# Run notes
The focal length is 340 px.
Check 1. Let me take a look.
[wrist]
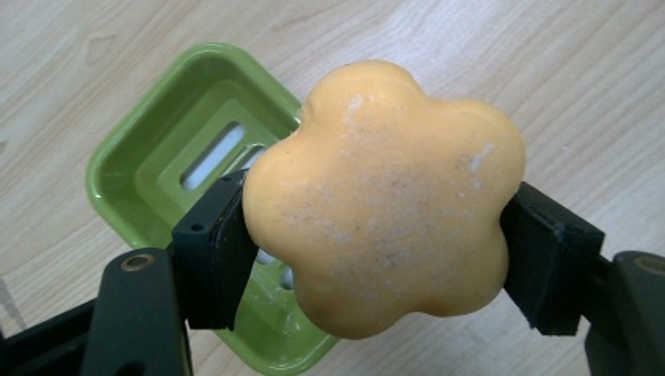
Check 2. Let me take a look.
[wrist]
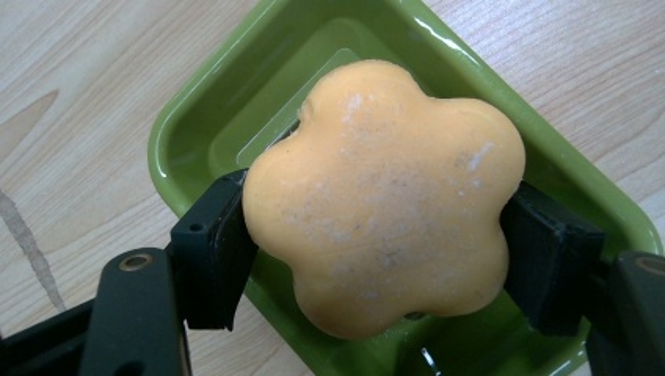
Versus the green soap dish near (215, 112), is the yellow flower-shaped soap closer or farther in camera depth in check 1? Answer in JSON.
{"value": "closer"}
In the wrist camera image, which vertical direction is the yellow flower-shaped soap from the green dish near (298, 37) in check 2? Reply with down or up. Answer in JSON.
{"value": "down"}
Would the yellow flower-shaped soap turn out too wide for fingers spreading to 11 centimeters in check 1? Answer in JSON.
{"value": false}
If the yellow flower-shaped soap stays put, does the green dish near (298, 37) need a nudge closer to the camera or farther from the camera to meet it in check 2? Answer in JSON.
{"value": "closer"}
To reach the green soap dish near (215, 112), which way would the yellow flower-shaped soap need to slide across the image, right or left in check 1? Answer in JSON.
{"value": "left"}
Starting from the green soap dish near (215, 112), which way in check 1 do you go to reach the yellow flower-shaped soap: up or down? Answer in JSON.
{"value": "down"}
